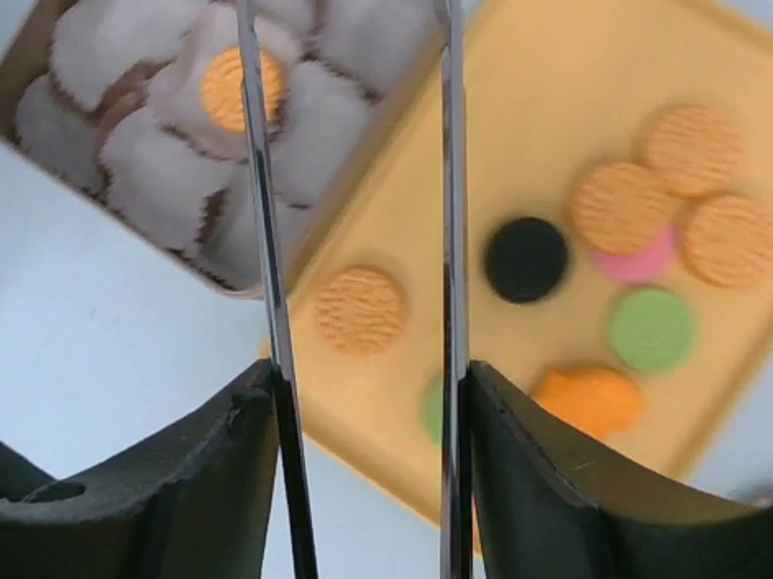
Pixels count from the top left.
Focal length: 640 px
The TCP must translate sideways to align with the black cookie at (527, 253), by 79 mm to the right.
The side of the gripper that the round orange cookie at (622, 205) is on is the right.
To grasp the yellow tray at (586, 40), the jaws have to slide right.
